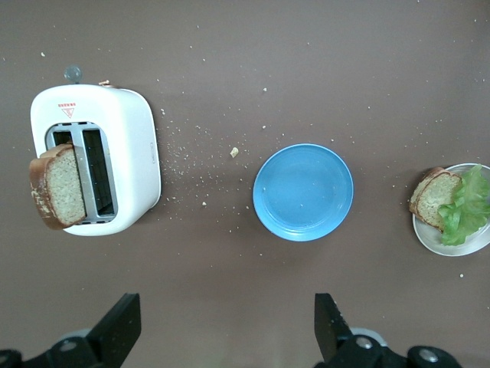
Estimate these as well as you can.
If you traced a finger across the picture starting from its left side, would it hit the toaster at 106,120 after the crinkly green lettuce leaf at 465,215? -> No
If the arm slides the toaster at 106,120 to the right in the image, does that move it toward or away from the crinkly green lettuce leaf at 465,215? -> Toward
